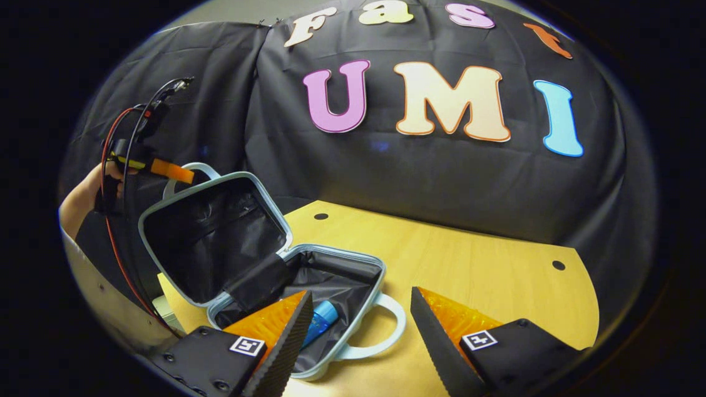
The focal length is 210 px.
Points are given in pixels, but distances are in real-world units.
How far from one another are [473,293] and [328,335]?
1.056 ft

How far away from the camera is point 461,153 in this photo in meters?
0.54

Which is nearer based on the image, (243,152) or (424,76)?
(424,76)

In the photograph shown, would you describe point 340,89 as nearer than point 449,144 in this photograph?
No

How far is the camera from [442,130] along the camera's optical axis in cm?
54.5

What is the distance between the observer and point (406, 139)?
1.988ft

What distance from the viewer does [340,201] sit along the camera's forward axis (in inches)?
32.45

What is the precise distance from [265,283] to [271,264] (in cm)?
4.6

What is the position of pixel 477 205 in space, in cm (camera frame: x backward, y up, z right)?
(-56.9, -2.2, 41.1)

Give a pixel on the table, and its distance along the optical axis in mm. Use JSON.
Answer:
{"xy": [459, 279], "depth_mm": 389}

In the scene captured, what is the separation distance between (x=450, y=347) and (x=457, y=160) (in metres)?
0.61

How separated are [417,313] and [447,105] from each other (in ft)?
2.07

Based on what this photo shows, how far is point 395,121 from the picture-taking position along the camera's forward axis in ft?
1.96

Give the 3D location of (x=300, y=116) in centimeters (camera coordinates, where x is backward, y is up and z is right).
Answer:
(-75.0, 39.0, -22.1)

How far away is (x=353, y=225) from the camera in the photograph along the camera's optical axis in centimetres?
68.7

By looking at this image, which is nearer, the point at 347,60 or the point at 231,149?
the point at 347,60

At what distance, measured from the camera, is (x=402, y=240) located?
0.58 meters

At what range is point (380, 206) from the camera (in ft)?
2.44
